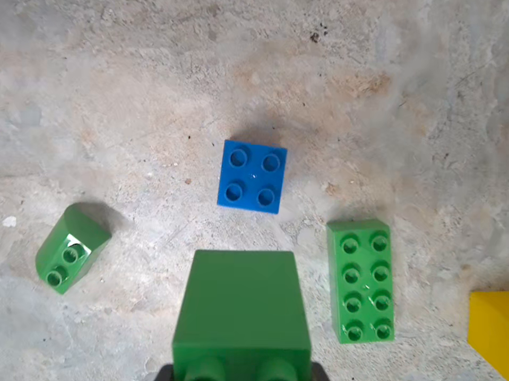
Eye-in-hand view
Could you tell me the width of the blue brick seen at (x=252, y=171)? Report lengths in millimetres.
roughly 32mm
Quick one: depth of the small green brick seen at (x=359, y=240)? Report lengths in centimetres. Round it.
Roughly 20cm from the viewpoint.
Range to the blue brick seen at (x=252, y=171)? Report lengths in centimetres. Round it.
The blue brick seen at (x=252, y=171) sits about 18cm away.
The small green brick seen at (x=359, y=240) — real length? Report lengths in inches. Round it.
My estimate is 3in.
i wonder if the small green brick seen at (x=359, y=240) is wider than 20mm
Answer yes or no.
Yes.
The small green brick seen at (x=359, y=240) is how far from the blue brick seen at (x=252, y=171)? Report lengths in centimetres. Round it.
approx 7cm
